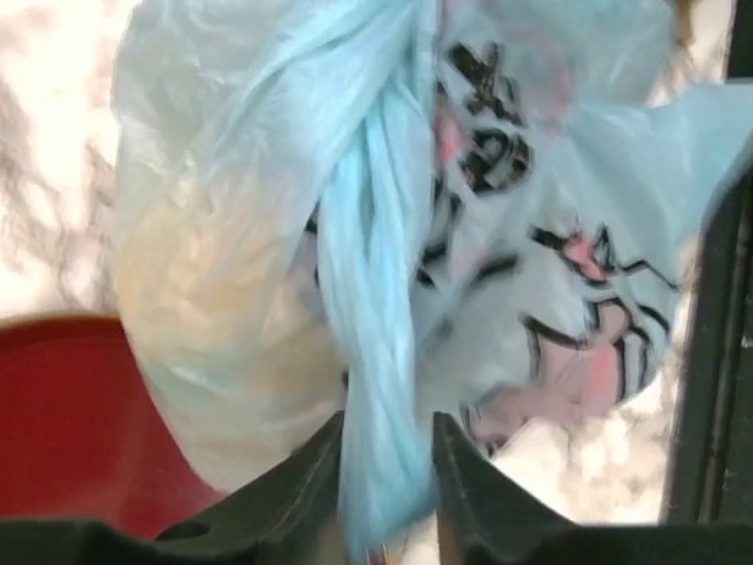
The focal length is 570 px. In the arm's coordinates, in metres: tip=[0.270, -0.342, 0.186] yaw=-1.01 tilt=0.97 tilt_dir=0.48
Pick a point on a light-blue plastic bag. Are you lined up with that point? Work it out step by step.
Light-blue plastic bag: pixel (476, 162)
Spot straight below the gripper: (393, 425)
Offset right in the image ≈ 0.025 m
Offset up in the image ≈ 0.076 m
Image right, in the arm's axes = (cos(yaw), sin(yaw)) = (cos(-1.01), sin(-1.01)) = (0.532, -0.847)
Image up, in the arm's axes = (-sin(yaw), cos(yaw)) = (0.847, 0.532)
Move = offset right × image right + offset up × image up = 0.025 × (0.532, -0.847) + 0.076 × (0.847, 0.532) = (0.078, 0.019) m
Target = tip + move = (0.270, -0.342) + (0.078, 0.019) = (0.348, -0.323) m
Length of the move = √(0.078² + 0.019²) = 0.080 m
Lined up (within 0.02 m)? 0.080 ≥ 0.02, so no
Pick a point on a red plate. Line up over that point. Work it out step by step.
Red plate: pixel (61, 437)
Spot straight below the gripper: (393, 425)
Offset right in the image ≈ -0.161 m
Offset up in the image ≈ -0.010 m
Image right, in the arm's axes = (cos(yaw), sin(yaw)) = (cos(-1.01), sin(-1.01)) = (0.532, -0.847)
Image up, in the arm's axes = (-sin(yaw), cos(yaw)) = (0.847, 0.532)
Move = offset right × image right + offset up × image up = -0.161 × (0.532, -0.847) + (-0.010) × (0.847, 0.532) = (-0.094, 0.131) m
Target = tip + move = (0.270, -0.342) + (-0.094, 0.131) = (0.176, -0.211) m
Length of the move = √((-0.094)² + 0.131²) = 0.161 m
Already lined up (within 0.02 m)? 0.161 ≥ 0.02, so no
